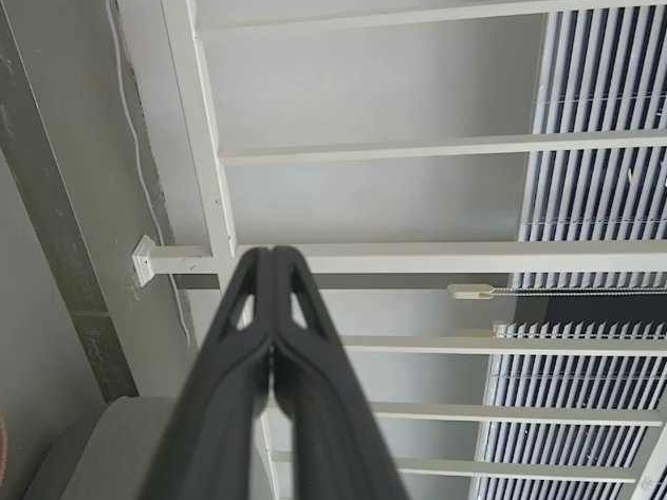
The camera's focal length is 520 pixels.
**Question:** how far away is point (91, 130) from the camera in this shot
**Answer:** 75.3 centimetres.

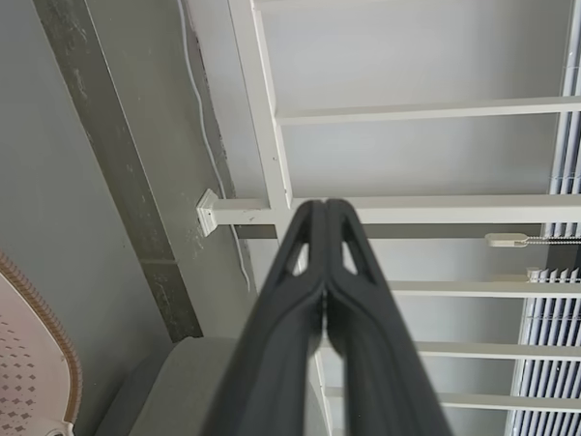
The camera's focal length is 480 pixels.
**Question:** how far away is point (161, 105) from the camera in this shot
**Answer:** 80.7 centimetres.

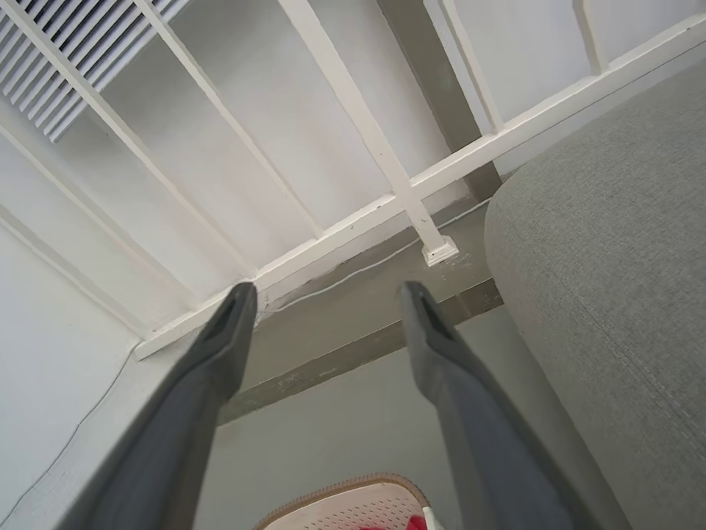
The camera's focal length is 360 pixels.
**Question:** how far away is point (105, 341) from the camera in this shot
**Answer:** 91.7 centimetres.

